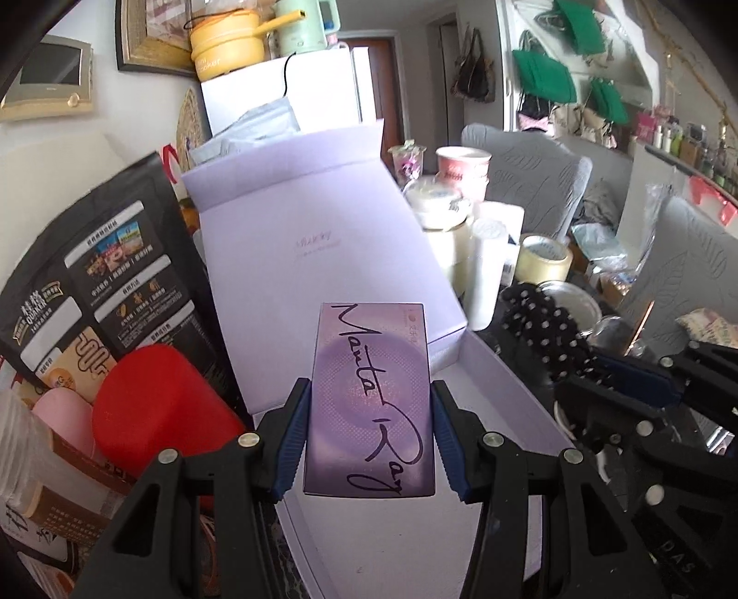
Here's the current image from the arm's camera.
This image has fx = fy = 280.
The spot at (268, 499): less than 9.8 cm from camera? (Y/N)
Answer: Y
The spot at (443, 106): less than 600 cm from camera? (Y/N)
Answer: Y
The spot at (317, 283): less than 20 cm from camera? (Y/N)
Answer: N
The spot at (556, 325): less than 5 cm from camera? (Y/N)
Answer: N
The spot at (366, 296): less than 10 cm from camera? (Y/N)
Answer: N
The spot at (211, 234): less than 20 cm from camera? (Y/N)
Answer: N
